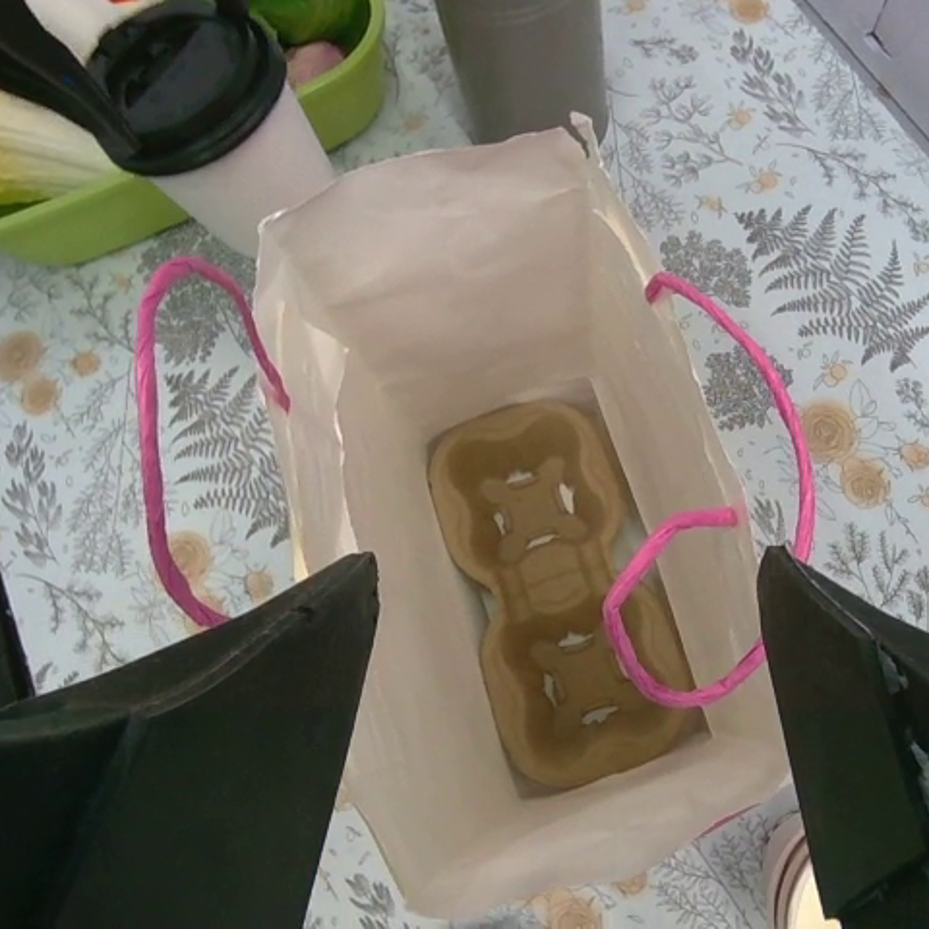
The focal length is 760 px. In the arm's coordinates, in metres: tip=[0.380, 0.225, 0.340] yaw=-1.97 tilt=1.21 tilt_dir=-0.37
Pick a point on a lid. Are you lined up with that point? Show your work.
Lid: pixel (194, 76)
Where the gripper would land if lowered straight down: (611, 681)
Error right in the picture ≈ -0.167 m
Error up in the picture ≈ 0.232 m
Picture right, in the arm's axes = (cos(yaw), sin(yaw)) = (cos(-1.97), sin(-1.97)) = (-0.389, -0.921)
Picture up, in the arm's axes = (-sin(yaw), cos(yaw)) = (0.921, -0.389)
Move = error right × picture right + error up × picture up = -0.167 × (-0.389, -0.921) + 0.232 × (0.921, -0.389) = (0.279, 0.064) m
Goal = tip + move = (0.380, 0.225) + (0.279, 0.064) = (0.659, 0.289) m
Distance to move = √(0.279² + 0.064²) = 0.286 m
Lined up (within 0.02 m)? 0.286 ≥ 0.02, so no
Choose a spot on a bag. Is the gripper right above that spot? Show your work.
Bag: pixel (444, 289)
Where the gripper would land if lowered straight down: (611, 681)
Error right in the picture ≈ -0.062 m
Error up in the picture ≈ 0.143 m
Picture right, in the arm's axes = (cos(yaw), sin(yaw)) = (cos(-1.97), sin(-1.97)) = (-0.389, -0.921)
Picture up, in the arm's axes = (-sin(yaw), cos(yaw)) = (0.921, -0.389)
Move = error right × picture right + error up × picture up = -0.062 × (-0.389, -0.921) + 0.143 × (0.921, -0.389) = (0.156, 0.001) m
Goal = tip + move = (0.380, 0.225) + (0.156, 0.001) = (0.536, 0.226) m
Distance to move = √(0.156² + 0.001²) = 0.156 m
Lined up (within 0.02 m)? 0.156 ≥ 0.02, so no
